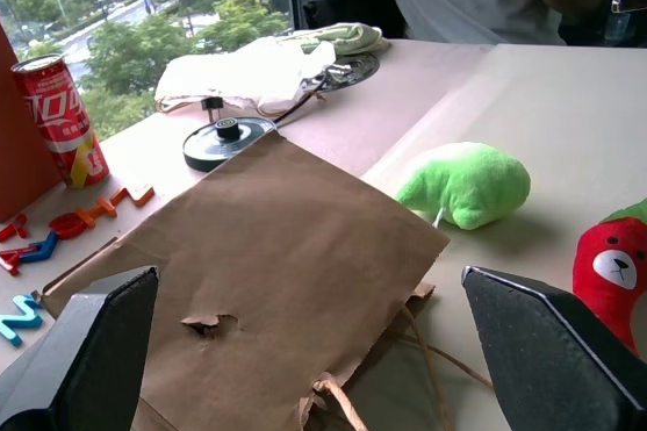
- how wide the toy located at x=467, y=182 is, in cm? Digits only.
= 8.4
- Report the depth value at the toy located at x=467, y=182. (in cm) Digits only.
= 32.7
